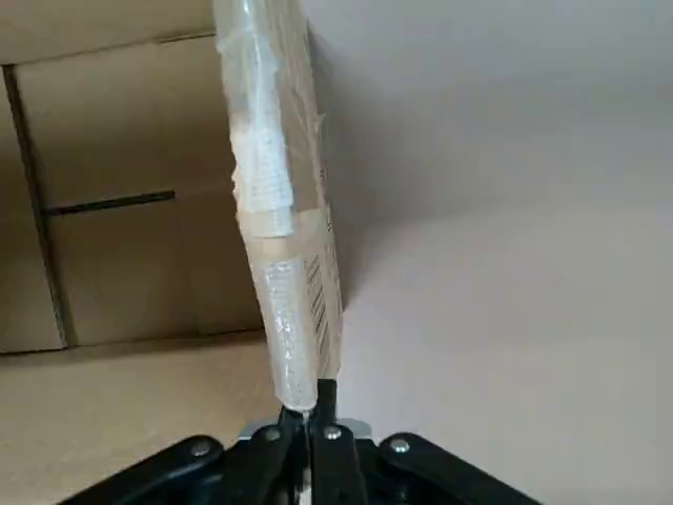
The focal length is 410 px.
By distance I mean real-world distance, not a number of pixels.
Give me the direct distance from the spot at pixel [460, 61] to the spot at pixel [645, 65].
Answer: 133 mm or so.
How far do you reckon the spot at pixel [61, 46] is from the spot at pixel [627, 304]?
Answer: 492 mm
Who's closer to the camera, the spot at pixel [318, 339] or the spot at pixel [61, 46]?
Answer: The spot at pixel [318, 339] is the nearer one.
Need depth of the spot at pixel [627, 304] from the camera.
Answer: The depth is 315 mm.
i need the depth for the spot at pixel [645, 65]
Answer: I'd say 293 mm.
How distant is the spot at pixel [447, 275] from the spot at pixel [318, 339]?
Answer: approx 210 mm
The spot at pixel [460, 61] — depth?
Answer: Roughly 299 mm from the viewpoint.
